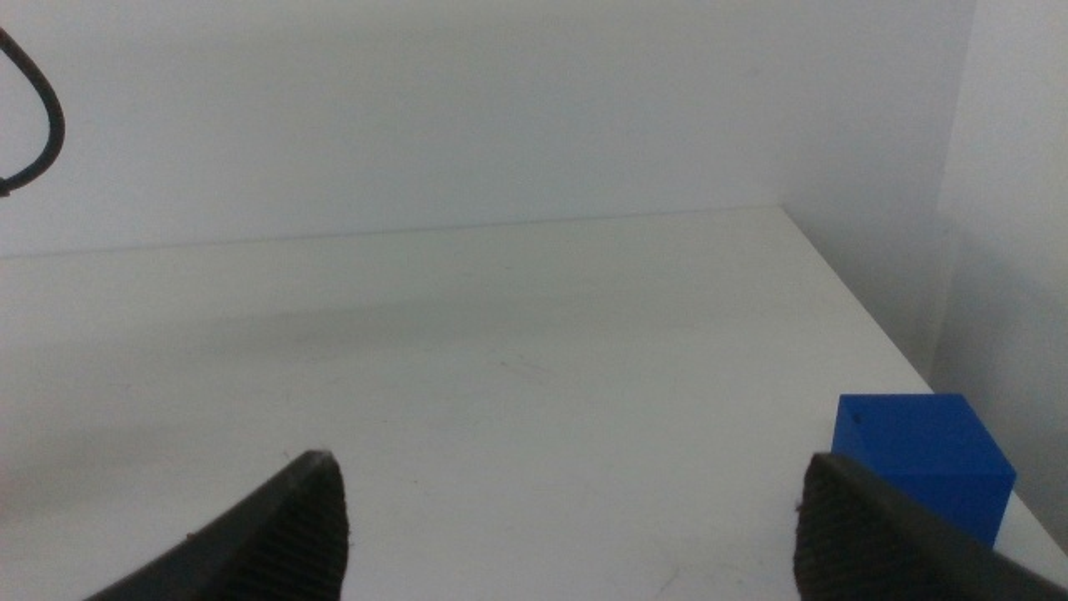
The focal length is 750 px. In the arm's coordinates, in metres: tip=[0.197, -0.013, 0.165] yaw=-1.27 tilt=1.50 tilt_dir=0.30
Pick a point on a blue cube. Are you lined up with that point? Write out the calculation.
Blue cube: pixel (913, 434)
Where the gripper would land if lowered vertically: below the image
Offset right in the image ≈ 0.135 m
Offset up in the image ≈ 0.154 m
Image right, in the arm's axes = (cos(yaw), sin(yaw)) = (cos(-1.27), sin(-1.27)) = (0.296, -0.955)
Image up, in the arm's axes = (-sin(yaw), cos(yaw)) = (0.955, 0.296)
Move = offset right × image right + offset up × image up = 0.135 × (0.296, -0.955) + 0.154 × (0.955, 0.296) = (0.187, -0.083) m
Goal = tip + move = (0.197, -0.013) + (0.187, -0.083) = (0.384, -0.096) m
Length of the move = √(0.187² + (-0.083)²) = 0.205 m
Lined up (within 0.02 m)? 0.205 ≥ 0.02, so no
